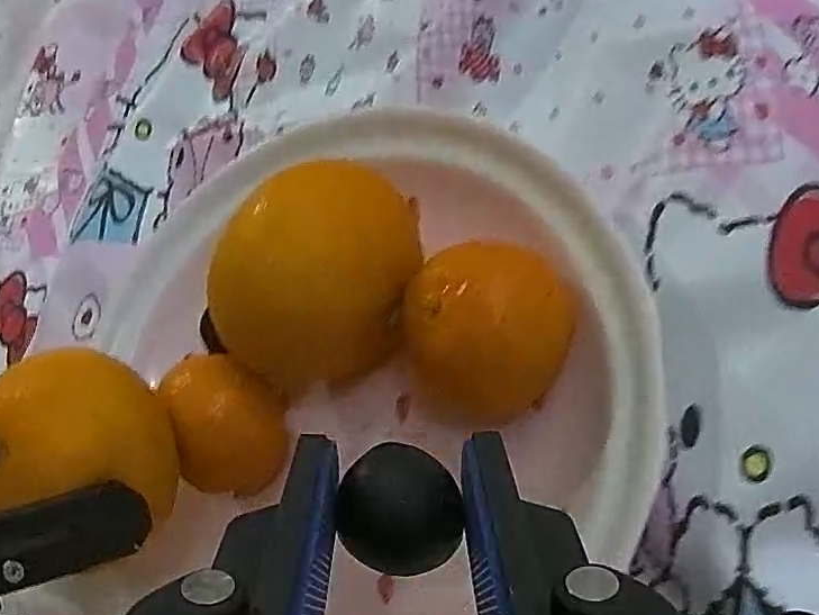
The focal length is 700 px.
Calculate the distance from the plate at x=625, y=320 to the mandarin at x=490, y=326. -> The real-world distance between the plate and the mandarin is approximately 0.031 m.
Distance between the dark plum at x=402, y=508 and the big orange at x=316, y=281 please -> The real-world distance between the dark plum and the big orange is approximately 0.074 m.
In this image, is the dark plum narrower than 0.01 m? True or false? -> False.
